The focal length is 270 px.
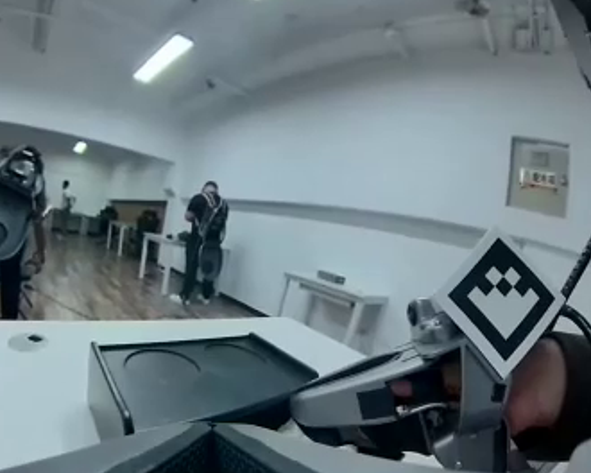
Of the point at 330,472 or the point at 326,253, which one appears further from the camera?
the point at 326,253

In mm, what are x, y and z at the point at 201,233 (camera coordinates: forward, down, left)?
(3037, -54, 1070)

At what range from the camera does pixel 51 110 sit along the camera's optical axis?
2859 mm

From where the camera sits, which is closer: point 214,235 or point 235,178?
point 214,235

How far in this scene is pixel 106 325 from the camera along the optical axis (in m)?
0.41

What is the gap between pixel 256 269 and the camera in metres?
3.33

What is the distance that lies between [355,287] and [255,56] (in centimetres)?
291.1

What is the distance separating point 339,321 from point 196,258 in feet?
5.75

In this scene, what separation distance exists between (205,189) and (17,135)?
333.0 cm

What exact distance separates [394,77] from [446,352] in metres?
3.08

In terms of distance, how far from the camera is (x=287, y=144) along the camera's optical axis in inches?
128.97

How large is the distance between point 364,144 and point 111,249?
4772 mm

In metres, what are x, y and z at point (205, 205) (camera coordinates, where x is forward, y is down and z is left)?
(3.044, -0.387, 1.017)

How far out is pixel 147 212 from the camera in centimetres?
455.3

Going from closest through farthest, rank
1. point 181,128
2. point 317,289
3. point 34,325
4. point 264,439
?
point 264,439 < point 34,325 < point 317,289 < point 181,128

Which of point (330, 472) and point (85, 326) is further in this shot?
point (85, 326)

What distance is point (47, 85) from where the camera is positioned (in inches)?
107.72

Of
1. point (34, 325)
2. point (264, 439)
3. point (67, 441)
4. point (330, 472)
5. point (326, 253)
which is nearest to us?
point (330, 472)

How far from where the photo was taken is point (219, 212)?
312.6cm

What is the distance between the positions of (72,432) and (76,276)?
3.66 meters

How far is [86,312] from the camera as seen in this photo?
6.175 feet

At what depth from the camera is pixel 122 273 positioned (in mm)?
3540

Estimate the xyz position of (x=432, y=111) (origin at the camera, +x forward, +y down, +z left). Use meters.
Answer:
(2.388, -1.095, -1.226)
